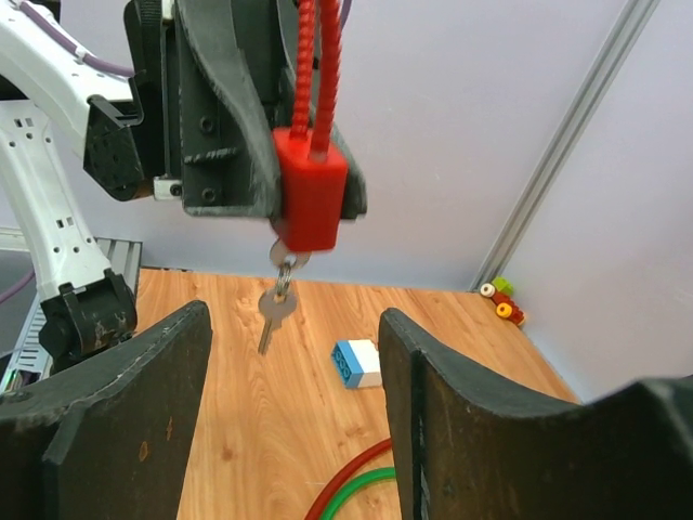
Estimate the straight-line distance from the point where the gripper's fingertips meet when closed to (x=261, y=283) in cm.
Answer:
66.7

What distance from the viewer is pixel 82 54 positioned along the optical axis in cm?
35.1

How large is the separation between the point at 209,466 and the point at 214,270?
0.426 m

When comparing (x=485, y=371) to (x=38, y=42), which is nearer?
(x=485, y=371)

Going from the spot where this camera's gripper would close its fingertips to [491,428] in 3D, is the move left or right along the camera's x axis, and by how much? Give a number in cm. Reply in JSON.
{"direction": "right", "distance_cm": 3.5}

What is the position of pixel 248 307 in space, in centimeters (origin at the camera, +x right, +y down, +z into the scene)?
(-15.9, 7.6, 74.0)

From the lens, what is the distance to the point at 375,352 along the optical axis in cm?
69.7

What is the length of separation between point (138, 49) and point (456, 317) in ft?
2.426

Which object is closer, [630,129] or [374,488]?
[374,488]

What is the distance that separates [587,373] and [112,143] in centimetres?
81.2

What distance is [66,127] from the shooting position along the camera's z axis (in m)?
0.338

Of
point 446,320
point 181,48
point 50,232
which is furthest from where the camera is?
point 446,320

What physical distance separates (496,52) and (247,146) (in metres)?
0.743

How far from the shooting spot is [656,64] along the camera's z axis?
2.512 ft

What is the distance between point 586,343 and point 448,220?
1.068ft

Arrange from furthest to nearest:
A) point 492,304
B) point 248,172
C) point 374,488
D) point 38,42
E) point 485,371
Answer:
point 492,304
point 374,488
point 38,42
point 248,172
point 485,371

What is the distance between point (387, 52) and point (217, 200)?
24.20 inches

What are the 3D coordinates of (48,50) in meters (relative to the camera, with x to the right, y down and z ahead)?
(-0.232, -0.163, 0.341)

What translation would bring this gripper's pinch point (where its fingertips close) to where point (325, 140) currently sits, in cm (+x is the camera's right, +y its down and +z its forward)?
(1.1, -5.1, -1.6)

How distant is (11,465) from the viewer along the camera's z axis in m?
0.049

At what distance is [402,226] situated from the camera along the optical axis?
91.9 centimetres

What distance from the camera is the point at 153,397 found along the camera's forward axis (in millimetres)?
92

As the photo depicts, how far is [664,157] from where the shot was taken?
0.739 metres

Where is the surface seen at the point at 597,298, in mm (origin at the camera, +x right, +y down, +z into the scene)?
(422, 65, 815)

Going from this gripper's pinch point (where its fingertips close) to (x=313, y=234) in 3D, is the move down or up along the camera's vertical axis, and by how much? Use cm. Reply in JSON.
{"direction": "up", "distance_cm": 2.5}

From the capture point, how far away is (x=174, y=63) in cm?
19.6

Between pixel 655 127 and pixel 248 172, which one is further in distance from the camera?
pixel 655 127
